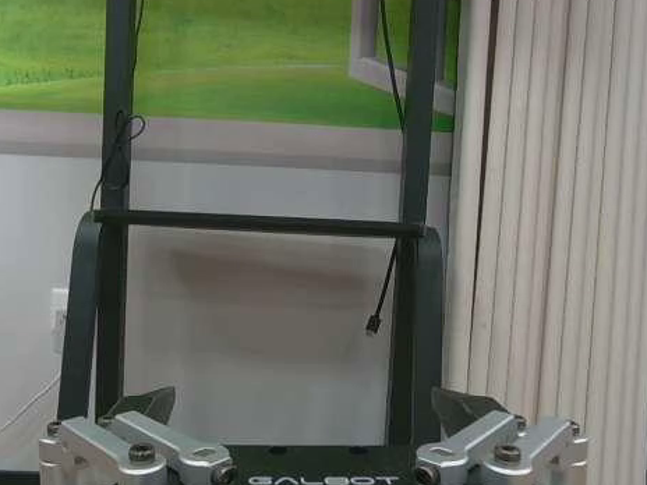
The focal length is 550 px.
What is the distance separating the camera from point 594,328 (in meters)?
0.99

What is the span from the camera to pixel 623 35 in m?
1.00

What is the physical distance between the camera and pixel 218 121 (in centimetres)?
105.6

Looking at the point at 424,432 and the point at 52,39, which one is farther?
the point at 52,39

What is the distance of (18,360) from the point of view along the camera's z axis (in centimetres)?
101.6

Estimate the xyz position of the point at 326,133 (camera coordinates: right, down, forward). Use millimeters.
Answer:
(5, -212, 1082)

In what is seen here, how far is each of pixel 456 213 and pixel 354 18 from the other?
17.00 inches

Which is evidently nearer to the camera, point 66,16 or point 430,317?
point 430,317

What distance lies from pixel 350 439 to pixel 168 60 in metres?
0.83

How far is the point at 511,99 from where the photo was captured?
97.4 centimetres

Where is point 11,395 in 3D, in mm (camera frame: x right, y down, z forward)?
(-619, 303, 1016)

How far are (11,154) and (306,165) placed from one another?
0.57 metres

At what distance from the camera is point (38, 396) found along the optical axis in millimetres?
1018

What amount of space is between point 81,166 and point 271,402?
59.6 centimetres

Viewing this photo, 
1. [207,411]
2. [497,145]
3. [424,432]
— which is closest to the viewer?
[424,432]

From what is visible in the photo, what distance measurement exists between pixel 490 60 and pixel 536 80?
0.277 ft

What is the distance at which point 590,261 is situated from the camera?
993 millimetres

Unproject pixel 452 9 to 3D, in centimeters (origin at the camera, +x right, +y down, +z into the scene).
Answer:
(24.5, -44.8, 109.4)

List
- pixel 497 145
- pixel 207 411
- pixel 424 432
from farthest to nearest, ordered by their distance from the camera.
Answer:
pixel 207 411 → pixel 497 145 → pixel 424 432

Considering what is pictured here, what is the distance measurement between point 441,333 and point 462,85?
17.89 inches

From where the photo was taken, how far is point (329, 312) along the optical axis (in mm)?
1092

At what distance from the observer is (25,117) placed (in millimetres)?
1010
